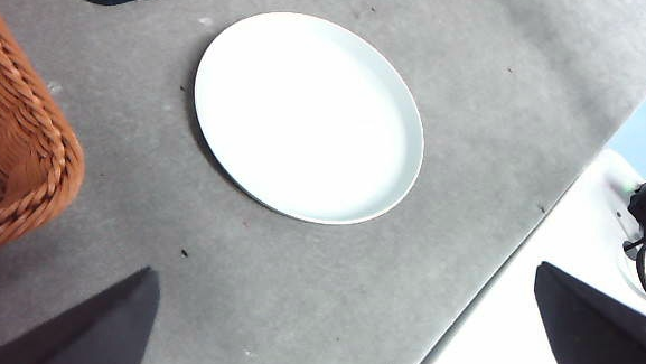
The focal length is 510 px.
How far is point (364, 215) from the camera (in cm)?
37.5
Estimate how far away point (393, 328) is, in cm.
35.7
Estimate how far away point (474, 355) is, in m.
0.37
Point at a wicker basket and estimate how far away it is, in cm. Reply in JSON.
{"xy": [33, 158], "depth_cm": 26.1}
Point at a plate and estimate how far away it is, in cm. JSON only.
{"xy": [309, 119], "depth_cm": 40.4}
